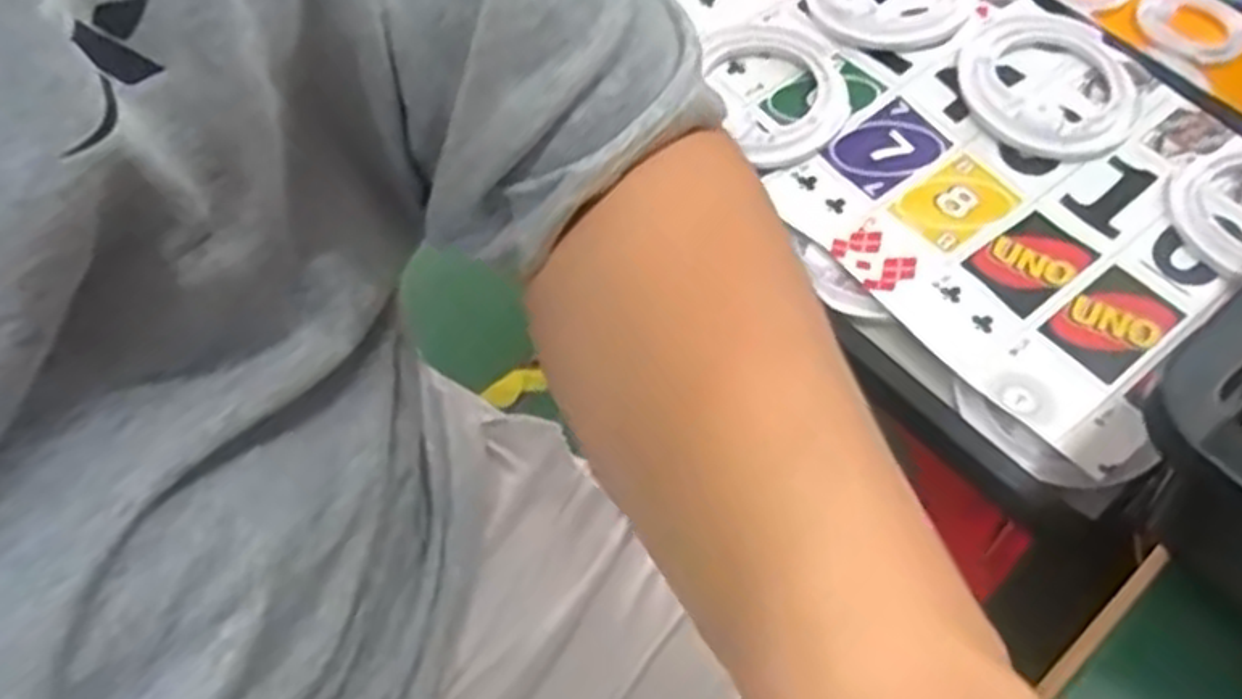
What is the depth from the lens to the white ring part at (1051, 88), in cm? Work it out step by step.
Edge pixels: (958, 86), (1138, 86)
True size across the line of sight ≈ 13.3 cm
Size in pixels = 1138 - 958 = 180 px
Focal length ≈ 1020 px
Distance from the camera = focal length × true size / size in pixels = 1020 × 13.3 / 180 = 75.4 cm
